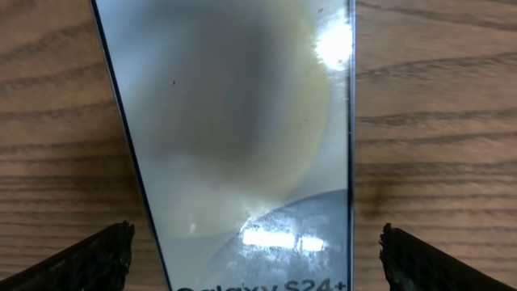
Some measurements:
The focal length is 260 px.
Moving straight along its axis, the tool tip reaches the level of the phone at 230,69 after 1.4 centimeters.
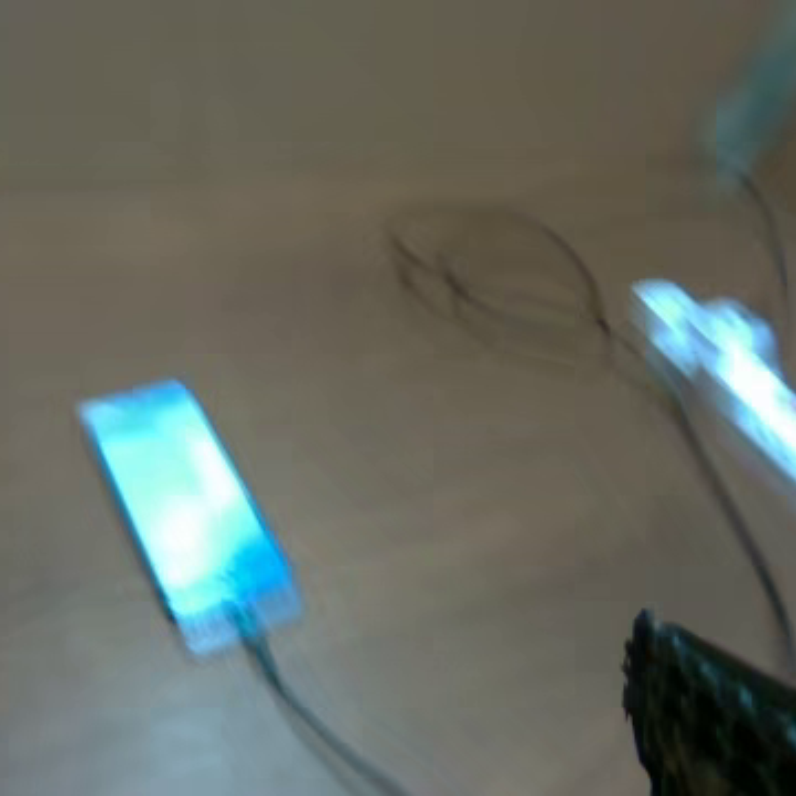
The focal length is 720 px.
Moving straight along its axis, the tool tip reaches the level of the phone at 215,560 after 26.0 centimeters.
